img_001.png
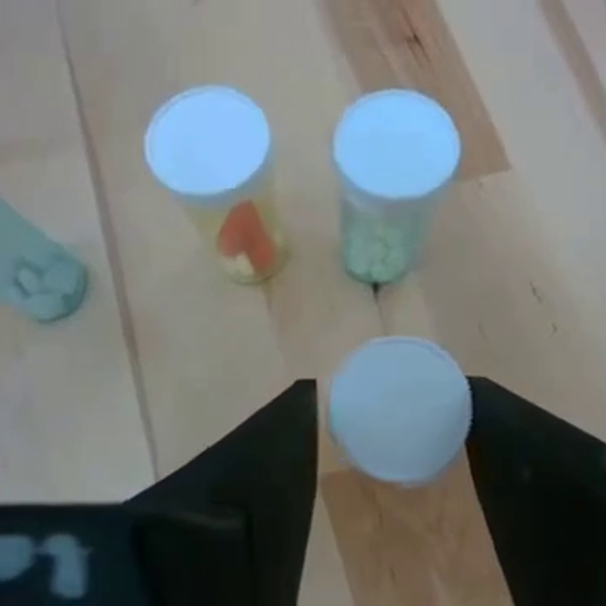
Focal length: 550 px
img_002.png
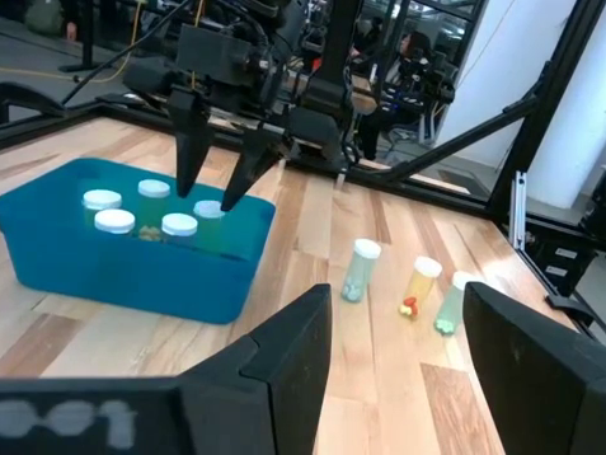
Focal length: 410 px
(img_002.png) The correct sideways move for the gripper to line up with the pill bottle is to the left.
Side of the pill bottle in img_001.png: left.
